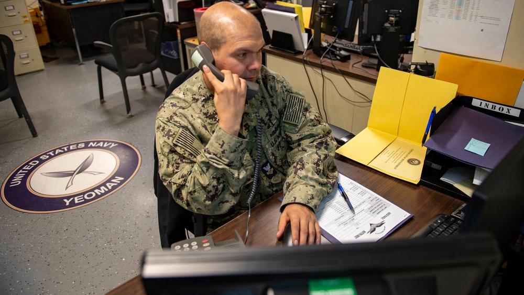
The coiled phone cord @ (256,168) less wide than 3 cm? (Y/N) Y
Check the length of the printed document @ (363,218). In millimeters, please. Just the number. 259
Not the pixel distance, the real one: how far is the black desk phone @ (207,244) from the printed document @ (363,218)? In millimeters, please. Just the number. 423
